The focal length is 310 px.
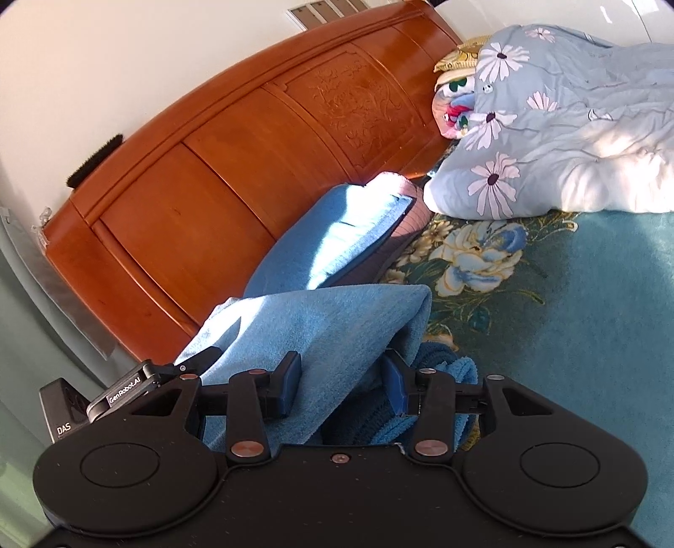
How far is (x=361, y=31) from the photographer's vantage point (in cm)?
82.8

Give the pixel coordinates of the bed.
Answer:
[590,321]

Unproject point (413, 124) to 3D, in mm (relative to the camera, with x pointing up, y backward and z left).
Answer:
(501, -898, -224)

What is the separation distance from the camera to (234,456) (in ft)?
0.174

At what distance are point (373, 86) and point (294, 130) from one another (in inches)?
12.64

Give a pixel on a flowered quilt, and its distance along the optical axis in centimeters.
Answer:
(565, 127), 46.8 centimeters

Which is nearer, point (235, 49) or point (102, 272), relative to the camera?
point (102, 272)

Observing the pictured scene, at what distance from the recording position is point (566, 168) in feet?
1.290

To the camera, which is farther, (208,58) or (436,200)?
(208,58)

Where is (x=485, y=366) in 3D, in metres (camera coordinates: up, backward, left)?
(-0.106, -0.351, -0.176)

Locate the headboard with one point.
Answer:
[236,177]

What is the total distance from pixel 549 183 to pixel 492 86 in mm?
469

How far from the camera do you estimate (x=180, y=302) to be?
59.8 cm

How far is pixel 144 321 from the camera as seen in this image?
579 mm

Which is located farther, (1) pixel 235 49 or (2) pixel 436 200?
(1) pixel 235 49

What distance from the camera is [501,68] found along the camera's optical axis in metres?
0.654

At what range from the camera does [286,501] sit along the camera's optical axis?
43 millimetres

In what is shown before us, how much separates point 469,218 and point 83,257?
2.713ft

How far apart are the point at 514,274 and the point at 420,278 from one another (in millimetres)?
188

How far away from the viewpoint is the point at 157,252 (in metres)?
0.574
